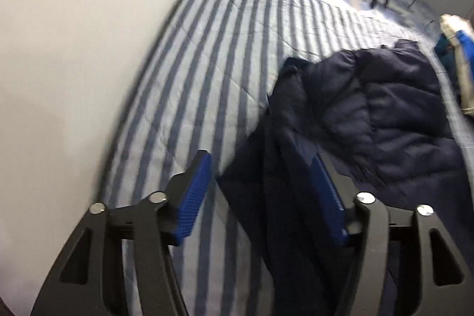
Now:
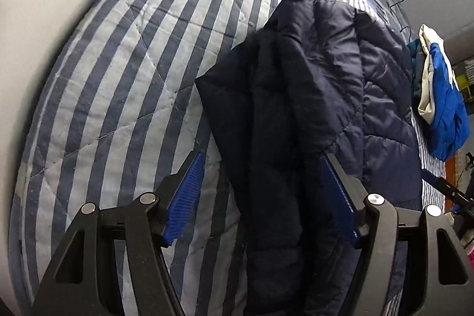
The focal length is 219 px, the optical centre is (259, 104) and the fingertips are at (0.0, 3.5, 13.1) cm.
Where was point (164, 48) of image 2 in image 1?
[187, 156]
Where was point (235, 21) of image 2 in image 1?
[244, 109]
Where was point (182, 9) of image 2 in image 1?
[195, 114]
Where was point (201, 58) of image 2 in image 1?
[220, 156]
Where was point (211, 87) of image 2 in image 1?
[230, 183]
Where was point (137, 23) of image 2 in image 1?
[160, 139]
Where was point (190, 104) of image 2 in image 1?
[217, 198]
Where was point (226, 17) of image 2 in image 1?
[235, 108]
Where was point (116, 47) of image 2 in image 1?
[149, 162]
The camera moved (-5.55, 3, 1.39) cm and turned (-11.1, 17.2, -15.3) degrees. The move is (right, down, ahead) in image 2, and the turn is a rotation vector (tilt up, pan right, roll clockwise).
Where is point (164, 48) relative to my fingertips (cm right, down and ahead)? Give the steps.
Match in image 1: (187, 156)
Lens distortion: significant, but it mostly cancels in the depth
Without the rotation = (187, 156) rotated by (11.1, -17.2, 15.3) degrees = (99, 84)
Shift in x = 99 − 164 = -65 px
Pixels from centre = 99 − 259 = -160 px
Depth = (focal length × move right − pixels from centre × move ahead) ÷ shift = (219 × (-5.55) − (-160) × 1.39) ÷ (-65) = (-1215.45 − (-222.4)) ÷ (-65) = -993.05 ÷ (-65) = 15.3 cm
Right of the camera ≈ -7.3 cm
Down from the camera ≈ -4.3 cm
From the fingertips = (right, down, depth) − fingertips = (-7.3, -4.3, 15.3) − (0.0, 3.5, 13.1) = (-7.3, -7.8, 2.2) cm
Would closing now pinch that exact spot? no
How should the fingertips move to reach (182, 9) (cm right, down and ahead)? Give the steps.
Match in image 1: (195, 114)
Lens distortion: too large to triangulate
Depth ≈ 17.5 cm
Right of the camera ≈ -6.9 cm
Down from the camera ≈ -8.5 cm
From the fingertips = (right, down, depth) − fingertips = (-6.9, -8.5, 17.5) − (0.0, 3.5, 13.1) = (-6.9, -12.0, 4.4) cm
Would closing now pinch that exact spot? no
